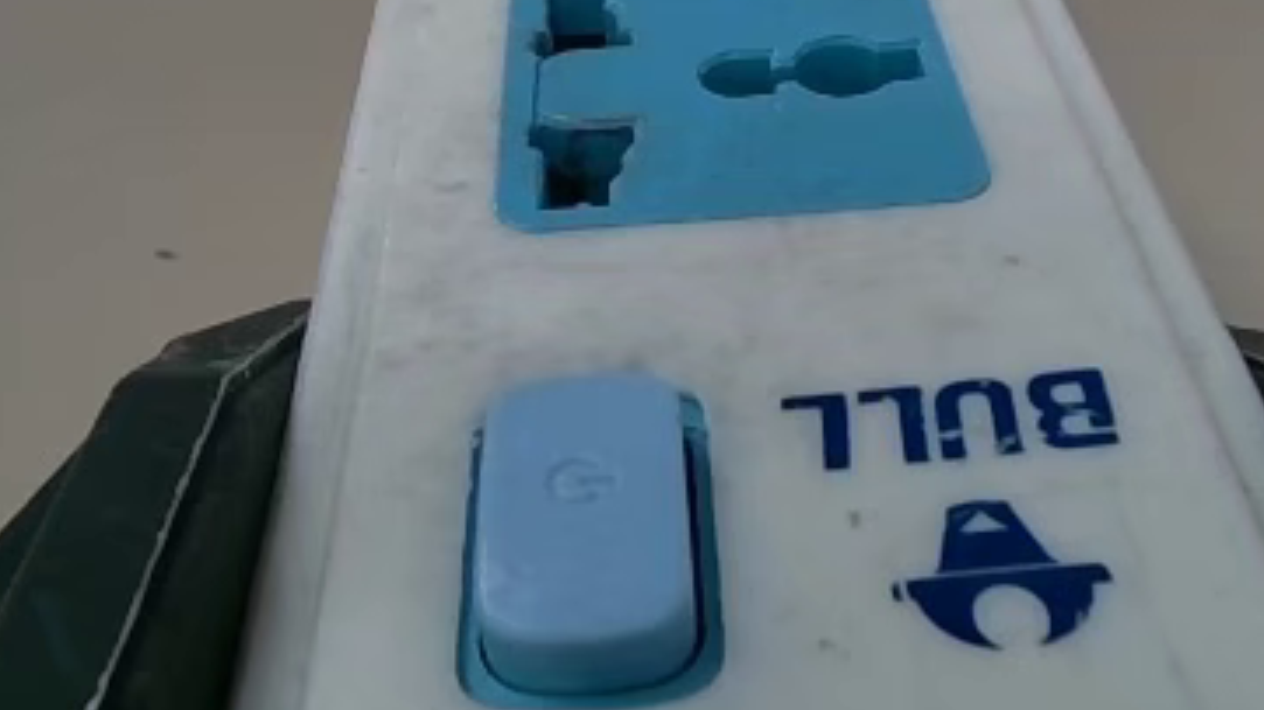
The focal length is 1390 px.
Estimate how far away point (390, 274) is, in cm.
8.6
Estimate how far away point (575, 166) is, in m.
0.097
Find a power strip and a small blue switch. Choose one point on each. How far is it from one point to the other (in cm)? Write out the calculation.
Power strip: pixel (800, 547), depth ≈ 7.0 cm
Small blue switch: pixel (579, 564), depth ≈ 6.6 cm
Difference in the image plane ≈ 1.1 cm
Depth difference = 7.0 - 6.6 = 0.4 cm
Straight-line distance = sqrt(difference in the image plane^2 + depth difference^2) = sqrt(1.1^2 + 0.4^2) = 1.2 cm
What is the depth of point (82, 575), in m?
0.065
